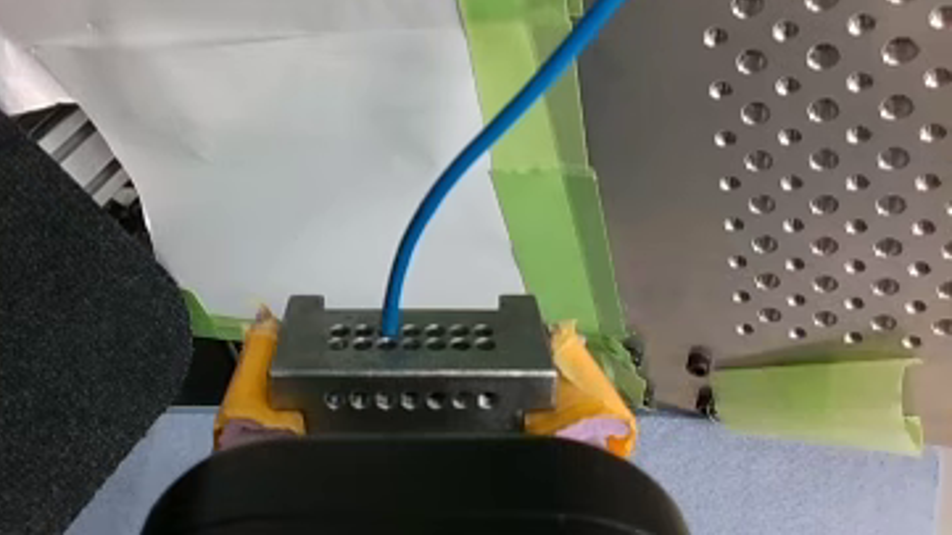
**From end to end, how long is the green tape at 829,404? Give it in mm. Roughly is fine.**
74 millimetres

**Depth estimate for the green tape at 829,404, please. Give it in mm. Roughly is fine.**
331 millimetres

